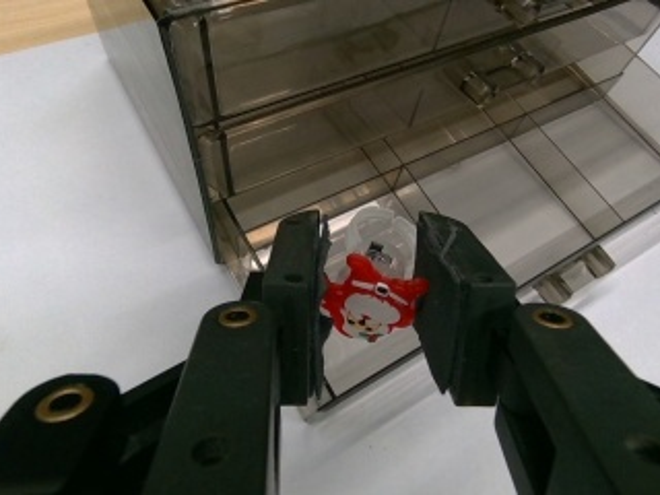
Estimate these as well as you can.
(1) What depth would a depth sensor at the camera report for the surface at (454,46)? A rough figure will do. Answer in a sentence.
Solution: Along the camera's viewing axis, the surface at (454,46) is 14 cm out.
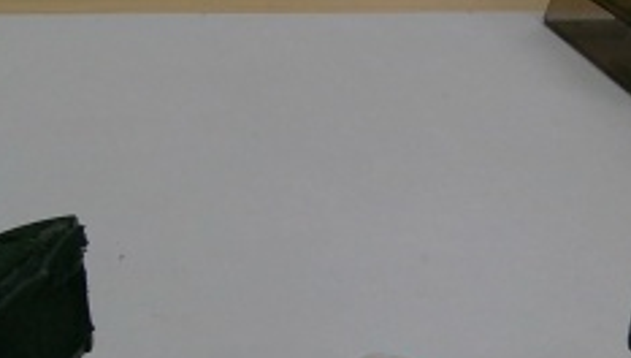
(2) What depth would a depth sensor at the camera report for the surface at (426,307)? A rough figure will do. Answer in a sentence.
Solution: Along the camera's viewing axis, the surface at (426,307) is 22 cm out.
